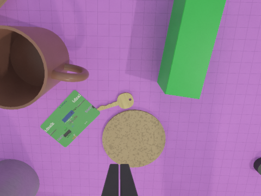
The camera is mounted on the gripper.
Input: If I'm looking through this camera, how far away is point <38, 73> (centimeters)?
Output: Maybe 31.1 centimeters.
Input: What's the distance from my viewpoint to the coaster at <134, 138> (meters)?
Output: The coaster at <134, 138> sits about 0.346 meters away.
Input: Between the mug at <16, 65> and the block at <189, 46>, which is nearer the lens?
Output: Going with the block.
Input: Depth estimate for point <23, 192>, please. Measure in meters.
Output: The depth is 0.316 meters.
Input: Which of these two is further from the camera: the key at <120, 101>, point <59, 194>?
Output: It's point <59, 194>.
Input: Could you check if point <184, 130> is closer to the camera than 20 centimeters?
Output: No.
